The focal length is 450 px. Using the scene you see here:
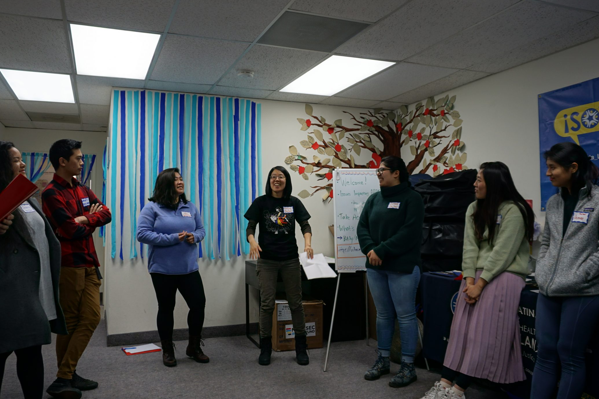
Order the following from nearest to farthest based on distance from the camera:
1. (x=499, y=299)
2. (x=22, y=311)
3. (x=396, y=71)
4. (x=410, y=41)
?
(x=22, y=311), (x=499, y=299), (x=410, y=41), (x=396, y=71)

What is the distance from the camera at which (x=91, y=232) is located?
285 cm

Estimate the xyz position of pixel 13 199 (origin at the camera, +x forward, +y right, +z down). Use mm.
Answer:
(1574, -1020, 2)

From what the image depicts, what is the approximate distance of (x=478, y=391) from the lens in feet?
9.92

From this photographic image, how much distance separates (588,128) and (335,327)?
102 inches

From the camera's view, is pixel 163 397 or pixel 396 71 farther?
pixel 396 71

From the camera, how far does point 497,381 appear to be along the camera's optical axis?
2.56m

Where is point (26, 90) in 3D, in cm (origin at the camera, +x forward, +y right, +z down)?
(435, -271, -108)

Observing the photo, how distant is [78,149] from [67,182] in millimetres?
220

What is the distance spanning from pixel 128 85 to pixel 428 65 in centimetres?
271

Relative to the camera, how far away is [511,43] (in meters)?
3.26

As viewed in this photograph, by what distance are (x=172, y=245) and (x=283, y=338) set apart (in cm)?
129

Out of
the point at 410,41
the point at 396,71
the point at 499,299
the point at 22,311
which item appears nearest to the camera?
the point at 22,311

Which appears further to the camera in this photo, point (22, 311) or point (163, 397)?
point (163, 397)

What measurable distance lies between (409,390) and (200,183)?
2.68 meters

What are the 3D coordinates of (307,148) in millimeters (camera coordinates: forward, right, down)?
(4921, 87, -560)

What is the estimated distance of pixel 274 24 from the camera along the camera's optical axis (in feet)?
9.53

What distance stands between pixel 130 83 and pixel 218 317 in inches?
94.5

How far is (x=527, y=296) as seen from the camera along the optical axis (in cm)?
268

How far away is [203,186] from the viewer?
14.8 ft

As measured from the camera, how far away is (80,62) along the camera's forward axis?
11.5 ft

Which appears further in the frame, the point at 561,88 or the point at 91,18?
the point at 561,88

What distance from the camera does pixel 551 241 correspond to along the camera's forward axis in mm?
2376
